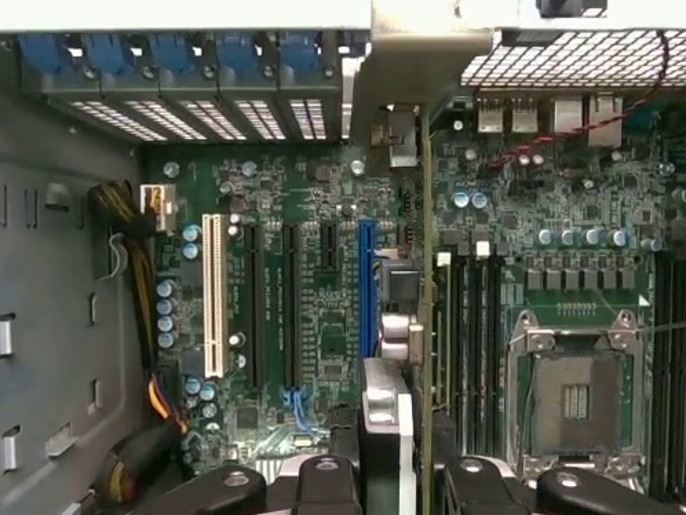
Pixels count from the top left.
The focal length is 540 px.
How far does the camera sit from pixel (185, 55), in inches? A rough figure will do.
7 inches
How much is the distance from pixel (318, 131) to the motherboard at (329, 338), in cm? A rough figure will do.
11 centimetres
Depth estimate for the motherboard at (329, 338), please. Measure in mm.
298 millimetres
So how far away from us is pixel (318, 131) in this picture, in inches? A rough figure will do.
10 inches
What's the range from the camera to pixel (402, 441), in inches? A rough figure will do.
5 inches
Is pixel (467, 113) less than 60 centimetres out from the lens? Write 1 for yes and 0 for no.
1
